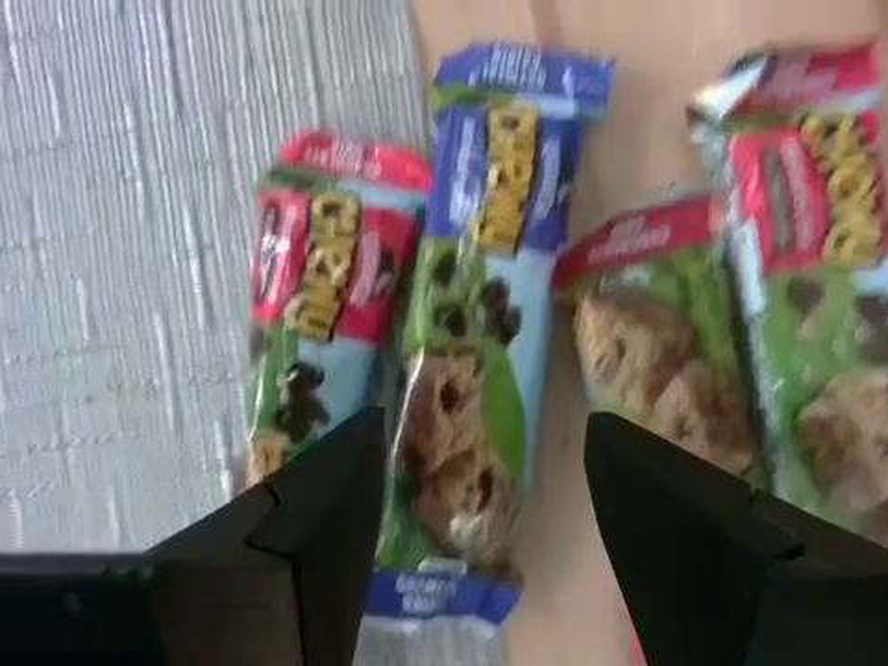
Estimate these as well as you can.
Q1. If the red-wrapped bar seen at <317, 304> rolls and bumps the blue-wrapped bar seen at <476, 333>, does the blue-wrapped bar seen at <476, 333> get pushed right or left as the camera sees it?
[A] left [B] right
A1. B

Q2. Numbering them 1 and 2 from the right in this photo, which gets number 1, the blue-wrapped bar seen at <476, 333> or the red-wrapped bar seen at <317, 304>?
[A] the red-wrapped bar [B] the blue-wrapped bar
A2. B

